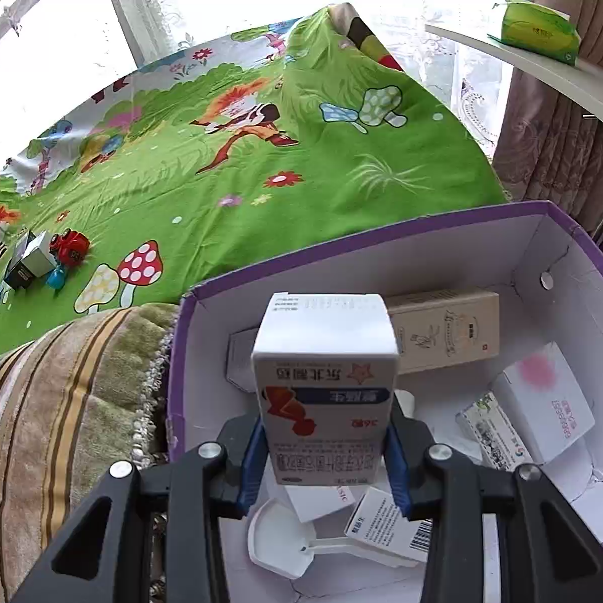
Which is farther from the spot the photo was taken from, the purple-rimmed box seen at column 382, row 263 or the white medicine box seen at column 323, row 351?
The purple-rimmed box.
Check whether the width of the white medicine box seen at column 323, row 351 is under 50 mm. True or false?
True.
What distance separates the purple-rimmed box seen at column 382, row 263 from the white medicine box seen at column 323, row 351? Give it in mm.
153 mm.
